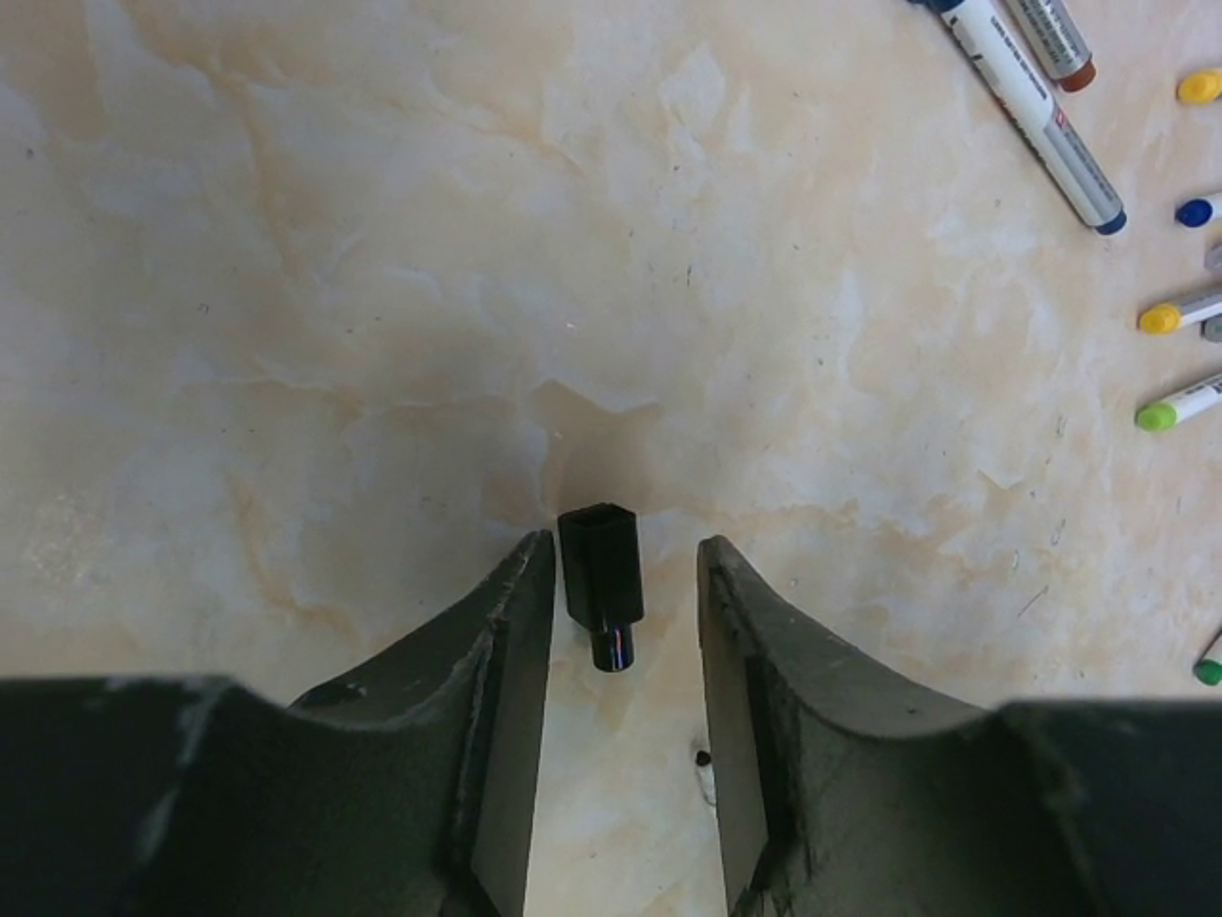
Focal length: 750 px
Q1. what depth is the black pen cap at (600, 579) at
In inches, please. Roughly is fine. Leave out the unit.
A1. 6

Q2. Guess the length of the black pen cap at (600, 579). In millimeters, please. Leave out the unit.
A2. 36

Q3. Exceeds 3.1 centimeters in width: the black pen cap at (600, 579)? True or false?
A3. false

